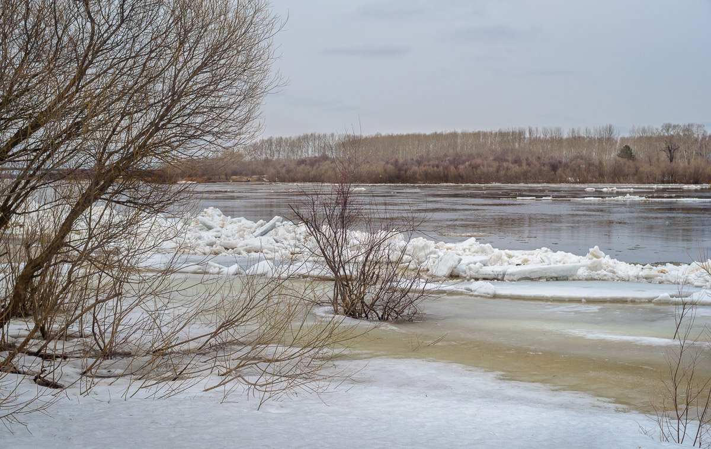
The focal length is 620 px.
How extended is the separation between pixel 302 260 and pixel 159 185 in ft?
21.6

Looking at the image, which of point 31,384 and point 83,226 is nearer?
point 31,384

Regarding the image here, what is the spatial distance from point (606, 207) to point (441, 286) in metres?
24.4

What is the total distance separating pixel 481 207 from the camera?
32312mm

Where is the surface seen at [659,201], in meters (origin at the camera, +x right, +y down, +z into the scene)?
(17.42, -1.31, 35.34)

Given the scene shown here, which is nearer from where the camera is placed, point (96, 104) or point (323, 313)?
point (96, 104)

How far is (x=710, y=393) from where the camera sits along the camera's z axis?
4.51m

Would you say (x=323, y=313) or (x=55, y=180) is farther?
(x=323, y=313)

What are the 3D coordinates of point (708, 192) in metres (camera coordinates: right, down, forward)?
(26.02, -2.33, 45.44)

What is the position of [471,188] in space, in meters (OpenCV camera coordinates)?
(11.65, -3.59, 61.75)

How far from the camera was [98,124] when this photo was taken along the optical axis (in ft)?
20.1

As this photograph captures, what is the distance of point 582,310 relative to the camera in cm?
904

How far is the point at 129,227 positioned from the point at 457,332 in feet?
13.4

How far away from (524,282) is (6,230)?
8501 millimetres

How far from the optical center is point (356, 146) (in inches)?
313

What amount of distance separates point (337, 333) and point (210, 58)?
12.0 ft

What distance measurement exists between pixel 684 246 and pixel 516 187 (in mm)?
48398

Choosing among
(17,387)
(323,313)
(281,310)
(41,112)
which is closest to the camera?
(17,387)

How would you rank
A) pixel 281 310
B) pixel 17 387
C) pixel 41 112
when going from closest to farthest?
pixel 17 387 < pixel 41 112 < pixel 281 310

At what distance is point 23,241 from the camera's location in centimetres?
602

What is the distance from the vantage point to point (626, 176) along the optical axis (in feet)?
226

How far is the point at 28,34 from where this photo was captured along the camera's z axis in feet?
19.9

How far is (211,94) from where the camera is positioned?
7512 millimetres
